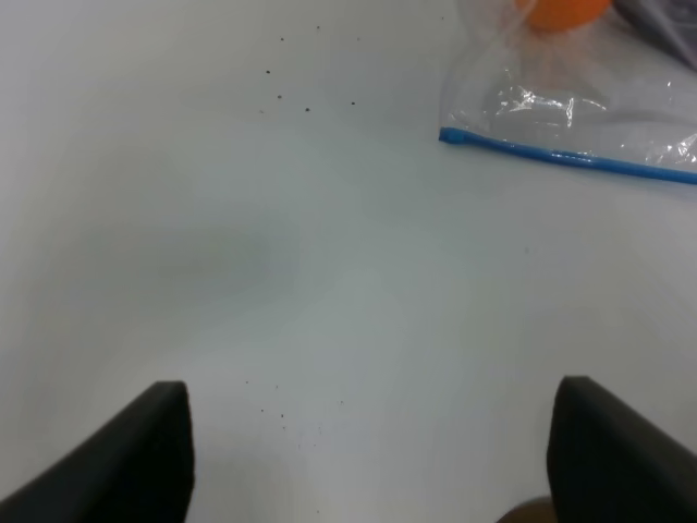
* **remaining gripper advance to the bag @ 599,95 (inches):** 15.6
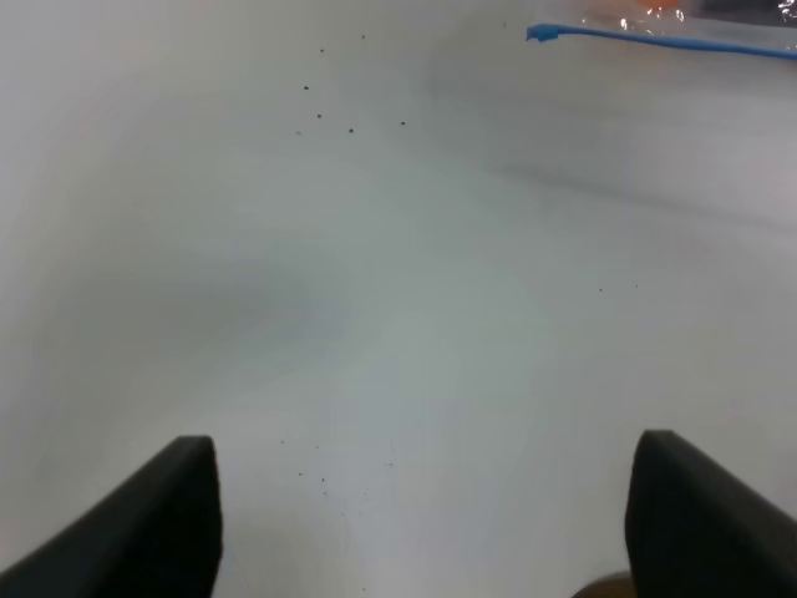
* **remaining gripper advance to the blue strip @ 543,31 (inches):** 17.2
